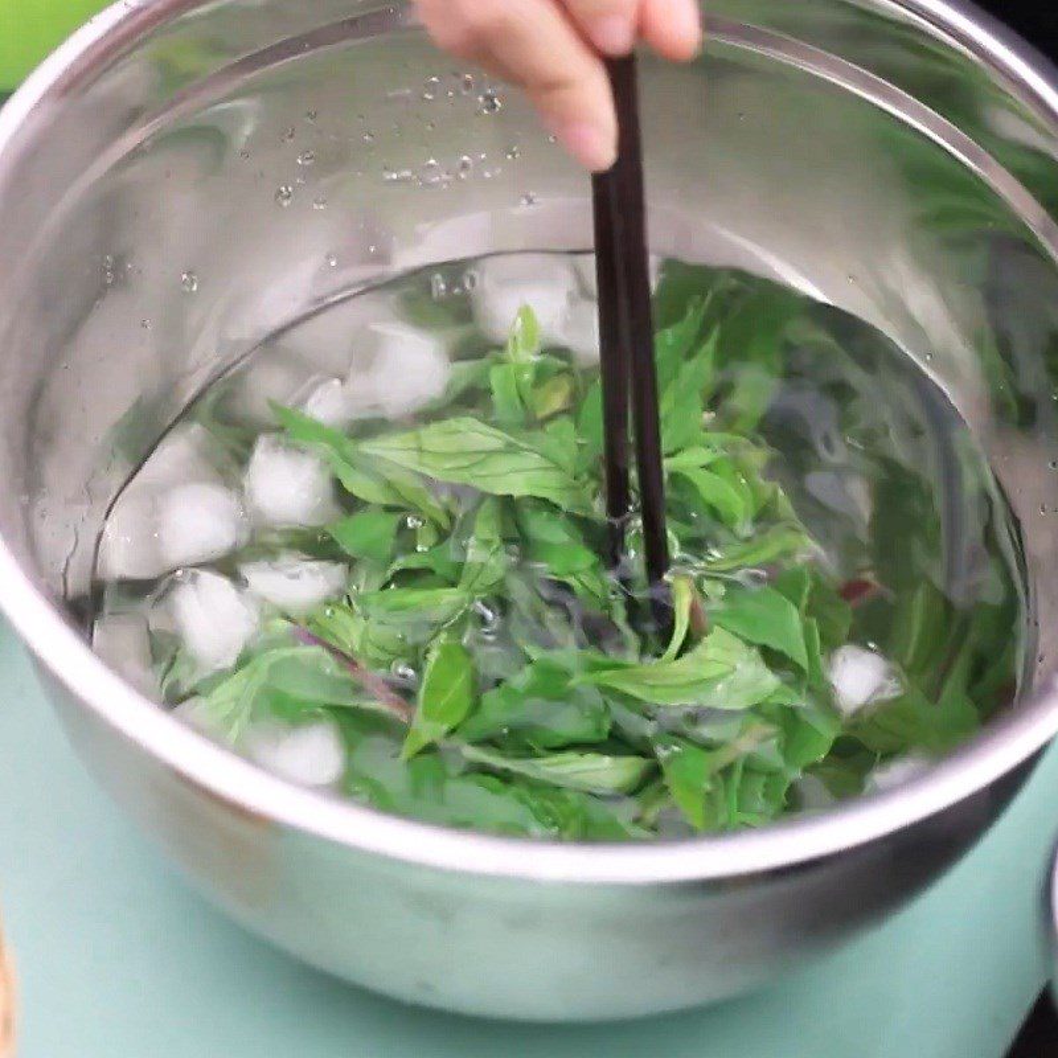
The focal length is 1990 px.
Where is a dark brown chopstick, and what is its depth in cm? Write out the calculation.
Pixel: (628, 335)
Edges: (612, 61), (660, 612)
Size in the image = √((660 - 612)² + (612 - 61)²) = 553 px
Physical size ≈ 12.6 cm
Distance = focal length · physical size / size in the image = 1990 · 12.6 / 553 = 45.3 cm
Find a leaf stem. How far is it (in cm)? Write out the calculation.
Pixel: (360, 675)
Edges: (295, 624), (413, 716)
Size in the image = √((413 - 295)² + (716 - 624)²) = 150 px
Physical size ≈ 3.7 cm
Distance = focal length · physical size / size in the image = 1990 · 3.7 / 150 = 49.1 cm
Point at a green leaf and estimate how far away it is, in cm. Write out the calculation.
Pixel: (483, 460)
Edges: (364, 442), (583, 484)
Size in the image = √((583 - 364)² + (484 - 442)²) = 223 px
Physical size ≈ 6.1 cm
Distance = focal length · physical size / size in the image = 1990 · 6.1 / 223 = 54.4 cm
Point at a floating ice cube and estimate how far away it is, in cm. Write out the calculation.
Pixel: (295, 582)
Edges: (246, 581), (344, 583)
Size in the image = √((344 - 246)² + (583 - 581)²) = 98 px
Physical size ≈ 2.7 cm
Distance = focal length · physical size / size in the image = 1990 · 2.7 / 98 = 54.8 cm
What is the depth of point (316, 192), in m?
0.593
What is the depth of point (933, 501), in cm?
56.7
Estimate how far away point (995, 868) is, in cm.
51.3
